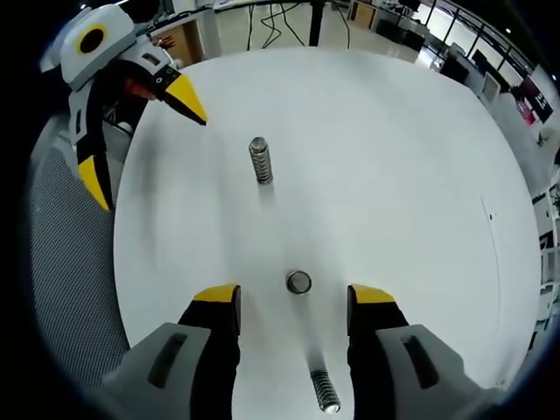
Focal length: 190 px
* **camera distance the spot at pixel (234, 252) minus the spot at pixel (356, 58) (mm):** -151
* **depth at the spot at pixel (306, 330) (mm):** 138
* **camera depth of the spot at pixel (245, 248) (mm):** 164
